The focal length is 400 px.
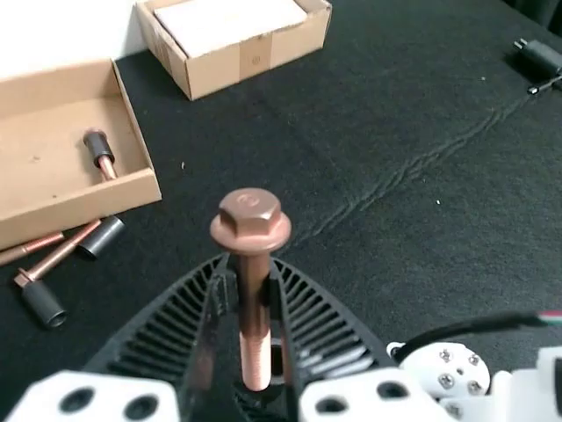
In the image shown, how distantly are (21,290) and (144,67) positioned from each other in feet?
0.775

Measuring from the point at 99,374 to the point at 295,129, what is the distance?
1.081 ft

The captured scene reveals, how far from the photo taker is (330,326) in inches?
3.73

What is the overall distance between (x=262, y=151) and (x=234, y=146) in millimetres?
27

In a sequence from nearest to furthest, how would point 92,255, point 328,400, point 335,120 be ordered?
point 328,400 < point 92,255 < point 335,120

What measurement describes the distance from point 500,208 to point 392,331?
167 millimetres

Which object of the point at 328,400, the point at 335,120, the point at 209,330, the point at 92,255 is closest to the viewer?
the point at 328,400

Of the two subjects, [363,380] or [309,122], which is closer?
[363,380]

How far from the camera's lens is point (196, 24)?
0.399 meters

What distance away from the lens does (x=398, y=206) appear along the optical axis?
355 mm

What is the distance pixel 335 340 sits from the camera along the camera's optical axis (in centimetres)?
9.1

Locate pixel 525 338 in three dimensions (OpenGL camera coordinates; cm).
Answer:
(18.7, -9.9, -29.6)

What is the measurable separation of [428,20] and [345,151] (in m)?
0.257

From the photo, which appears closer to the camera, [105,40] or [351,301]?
[351,301]

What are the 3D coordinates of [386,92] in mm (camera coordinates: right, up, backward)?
(122, 121, -429)

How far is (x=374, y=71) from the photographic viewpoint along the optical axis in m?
0.444

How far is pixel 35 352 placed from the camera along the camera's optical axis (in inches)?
10.33

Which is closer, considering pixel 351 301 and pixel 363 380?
pixel 363 380

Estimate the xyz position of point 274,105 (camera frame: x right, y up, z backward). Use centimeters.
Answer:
(0.2, 10.0, -40.0)

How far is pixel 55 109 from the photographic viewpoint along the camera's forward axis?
1.185 feet

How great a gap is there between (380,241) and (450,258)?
0.193 feet

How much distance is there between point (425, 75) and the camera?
453 millimetres

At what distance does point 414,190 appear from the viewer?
366 millimetres
